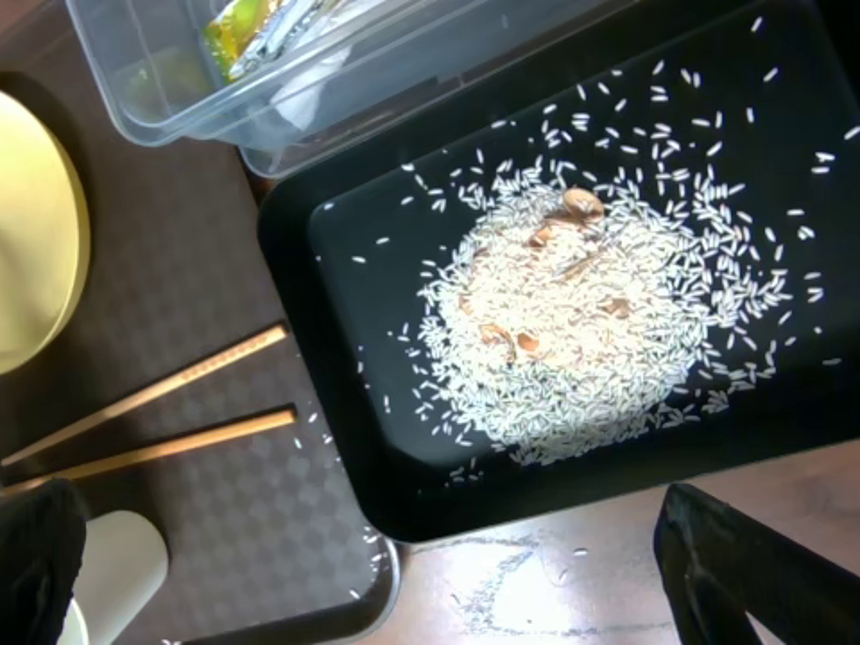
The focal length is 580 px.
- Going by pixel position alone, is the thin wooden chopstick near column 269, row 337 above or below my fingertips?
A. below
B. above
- B. above
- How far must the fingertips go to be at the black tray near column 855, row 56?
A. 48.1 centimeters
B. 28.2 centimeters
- B. 28.2 centimeters
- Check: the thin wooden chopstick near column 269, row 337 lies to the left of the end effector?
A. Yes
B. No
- A. Yes
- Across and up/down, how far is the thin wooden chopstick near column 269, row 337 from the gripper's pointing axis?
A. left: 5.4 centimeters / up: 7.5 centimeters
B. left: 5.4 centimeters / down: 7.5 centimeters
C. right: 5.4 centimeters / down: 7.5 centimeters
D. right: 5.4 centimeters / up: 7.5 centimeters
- B. left: 5.4 centimeters / down: 7.5 centimeters
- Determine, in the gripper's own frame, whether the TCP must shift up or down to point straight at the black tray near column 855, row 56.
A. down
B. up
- B. up
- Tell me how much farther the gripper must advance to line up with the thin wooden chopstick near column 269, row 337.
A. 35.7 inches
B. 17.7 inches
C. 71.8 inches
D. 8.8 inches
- D. 8.8 inches
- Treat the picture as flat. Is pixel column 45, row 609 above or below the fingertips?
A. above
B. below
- B. below
